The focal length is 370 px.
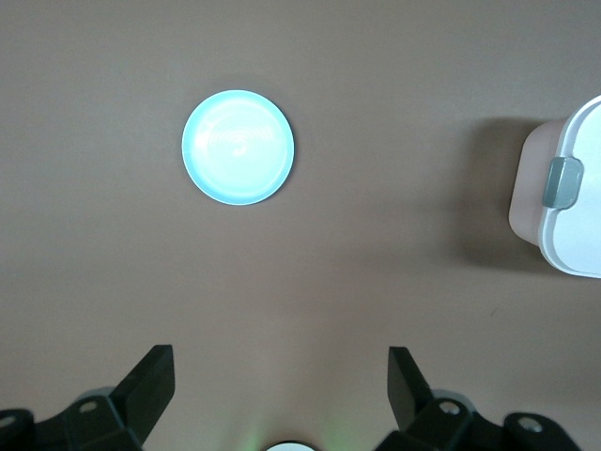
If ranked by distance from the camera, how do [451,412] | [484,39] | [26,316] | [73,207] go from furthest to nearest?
[26,316] > [73,207] > [484,39] > [451,412]

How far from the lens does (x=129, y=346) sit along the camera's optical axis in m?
0.688

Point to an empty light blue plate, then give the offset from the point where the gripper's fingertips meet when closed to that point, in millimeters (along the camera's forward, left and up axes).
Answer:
(237, 147), offset (441, 100, 199)

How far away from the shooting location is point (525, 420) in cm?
9.6

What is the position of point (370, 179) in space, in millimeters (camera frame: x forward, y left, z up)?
(616, -113, 84)

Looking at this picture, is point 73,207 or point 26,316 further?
point 26,316

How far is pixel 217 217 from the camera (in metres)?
0.636

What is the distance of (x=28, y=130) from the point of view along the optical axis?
616mm

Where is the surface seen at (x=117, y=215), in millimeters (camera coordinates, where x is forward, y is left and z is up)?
(640, 328, 25)

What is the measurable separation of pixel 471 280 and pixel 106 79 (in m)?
0.713

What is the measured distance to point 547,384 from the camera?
68.0cm

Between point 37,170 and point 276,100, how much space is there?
0.435m

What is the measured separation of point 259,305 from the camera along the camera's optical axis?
0.665 metres

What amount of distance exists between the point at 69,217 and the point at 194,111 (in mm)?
301

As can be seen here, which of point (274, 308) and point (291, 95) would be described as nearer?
point (291, 95)

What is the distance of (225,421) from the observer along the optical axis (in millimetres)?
713

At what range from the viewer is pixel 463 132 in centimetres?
59.7

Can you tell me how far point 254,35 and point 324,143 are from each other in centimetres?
20.4
